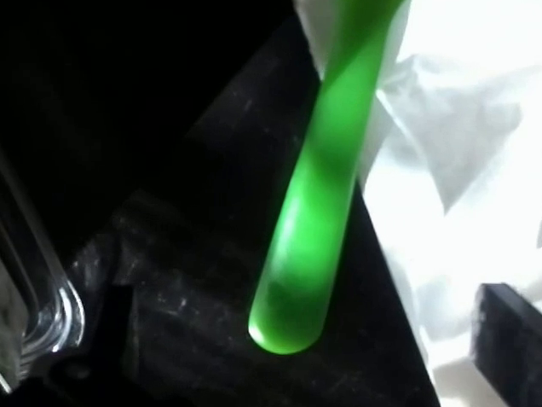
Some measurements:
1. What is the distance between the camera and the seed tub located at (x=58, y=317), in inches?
I'd estimate 7.2 inches.
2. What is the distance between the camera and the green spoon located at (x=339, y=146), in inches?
I'd estimate 6.4 inches.
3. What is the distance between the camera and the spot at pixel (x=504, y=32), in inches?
I'd estimate 6.3 inches.
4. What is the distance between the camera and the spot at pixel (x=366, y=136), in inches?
I'd estimate 6.6 inches.
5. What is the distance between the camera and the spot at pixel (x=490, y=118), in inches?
I'd estimate 6.7 inches.
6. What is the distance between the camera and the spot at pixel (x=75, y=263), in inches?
I'd estimate 7.1 inches.
